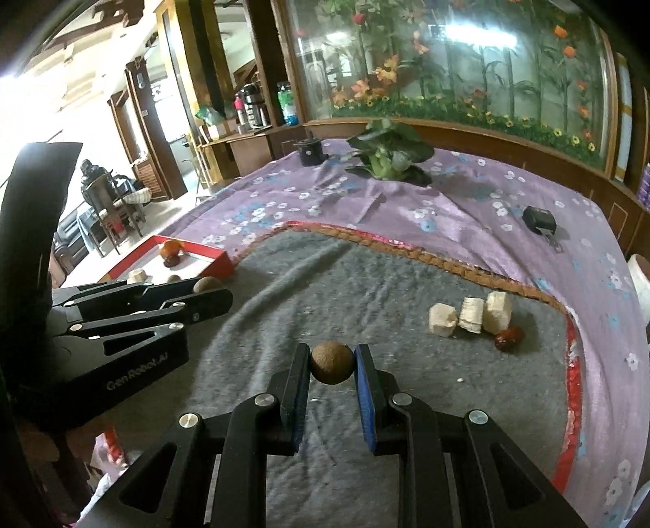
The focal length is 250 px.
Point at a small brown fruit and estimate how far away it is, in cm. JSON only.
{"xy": [332, 360], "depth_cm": 10.9}
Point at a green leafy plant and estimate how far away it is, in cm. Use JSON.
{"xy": [389, 149], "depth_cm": 37.5}
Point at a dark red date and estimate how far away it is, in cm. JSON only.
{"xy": [513, 336], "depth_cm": 16.2}
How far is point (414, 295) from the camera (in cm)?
22.9
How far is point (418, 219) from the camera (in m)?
0.313
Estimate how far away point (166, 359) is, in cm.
8.6
